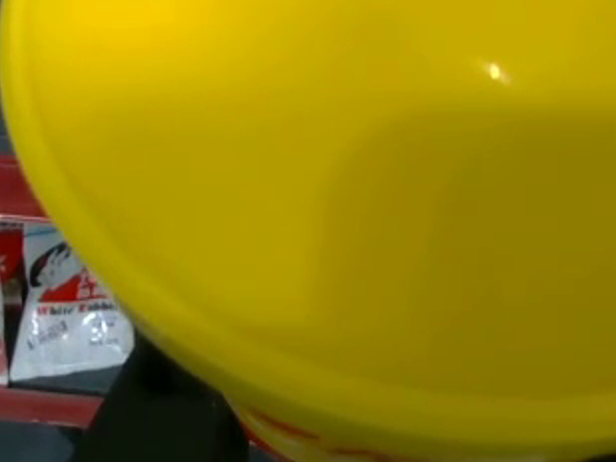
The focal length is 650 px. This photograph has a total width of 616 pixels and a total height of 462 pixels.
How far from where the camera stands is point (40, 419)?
0.73 meters

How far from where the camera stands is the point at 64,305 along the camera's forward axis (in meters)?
0.72

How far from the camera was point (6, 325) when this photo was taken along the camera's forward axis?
0.73m

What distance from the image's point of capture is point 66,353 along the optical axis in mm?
715

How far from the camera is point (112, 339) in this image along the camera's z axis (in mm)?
716
